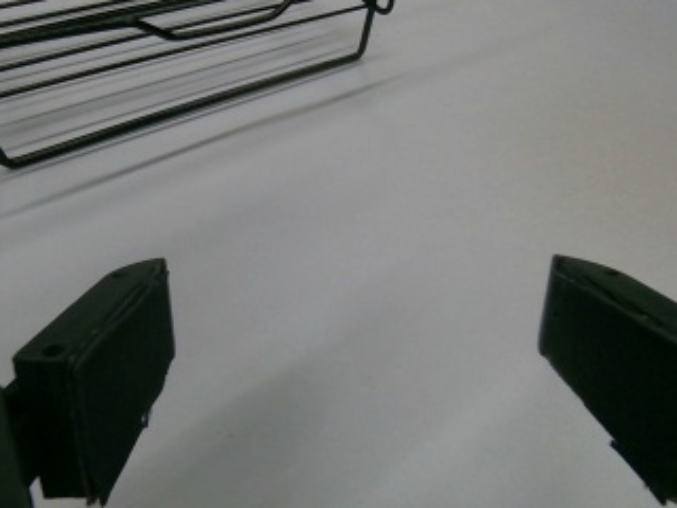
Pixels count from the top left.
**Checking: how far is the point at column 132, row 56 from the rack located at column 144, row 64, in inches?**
0.4

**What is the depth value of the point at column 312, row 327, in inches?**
6.4

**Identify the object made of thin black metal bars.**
It is a wire rack, only partly in view.

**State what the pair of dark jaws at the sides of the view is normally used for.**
Gripping and holding objects

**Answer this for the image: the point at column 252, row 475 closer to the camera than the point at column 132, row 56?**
Yes.

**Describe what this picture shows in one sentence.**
A mostly bare, pale surface is seen between two dark gripper fingers, with part of a black wire rack at the upper left.

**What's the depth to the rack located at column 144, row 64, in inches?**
9.7

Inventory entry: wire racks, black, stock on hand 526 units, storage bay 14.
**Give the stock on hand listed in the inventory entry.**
526 units

